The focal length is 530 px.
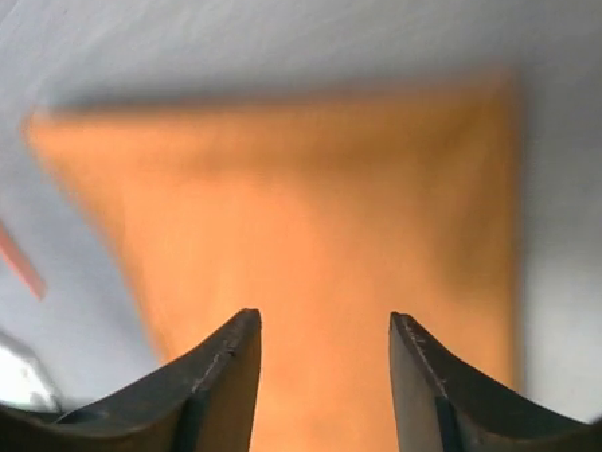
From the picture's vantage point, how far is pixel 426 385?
3.52 inches

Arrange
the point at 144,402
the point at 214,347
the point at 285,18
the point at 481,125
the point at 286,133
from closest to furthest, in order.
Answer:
the point at 144,402 < the point at 214,347 < the point at 481,125 < the point at 285,18 < the point at 286,133

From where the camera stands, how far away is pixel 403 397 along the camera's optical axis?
0.389 feet

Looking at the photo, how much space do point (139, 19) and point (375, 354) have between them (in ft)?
0.529

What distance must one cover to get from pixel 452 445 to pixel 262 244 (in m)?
0.161

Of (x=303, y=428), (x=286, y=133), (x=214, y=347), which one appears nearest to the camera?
(x=214, y=347)

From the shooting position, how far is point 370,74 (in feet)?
0.504

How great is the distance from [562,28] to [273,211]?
12.3 cm

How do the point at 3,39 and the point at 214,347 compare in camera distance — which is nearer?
the point at 214,347

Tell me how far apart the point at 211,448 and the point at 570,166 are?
4.16 inches

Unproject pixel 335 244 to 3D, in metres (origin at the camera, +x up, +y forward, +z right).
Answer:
(-0.007, 0.197, 0.013)

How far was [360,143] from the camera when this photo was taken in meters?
0.166

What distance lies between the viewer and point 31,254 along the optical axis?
1.456 feet

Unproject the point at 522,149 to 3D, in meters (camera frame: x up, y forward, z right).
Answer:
(0.020, 0.134, 0.057)

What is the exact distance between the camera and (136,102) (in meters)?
0.238

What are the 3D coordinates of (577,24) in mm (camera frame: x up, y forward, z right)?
(44, 114, 60)

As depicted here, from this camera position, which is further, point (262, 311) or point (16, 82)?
point (16, 82)

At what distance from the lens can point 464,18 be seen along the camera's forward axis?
0.423 ft

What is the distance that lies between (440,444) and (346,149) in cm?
11.1

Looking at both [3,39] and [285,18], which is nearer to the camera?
[285,18]

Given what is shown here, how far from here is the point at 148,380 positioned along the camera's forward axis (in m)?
0.093

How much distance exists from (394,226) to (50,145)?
0.210 metres

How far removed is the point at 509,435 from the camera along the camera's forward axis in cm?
6.0
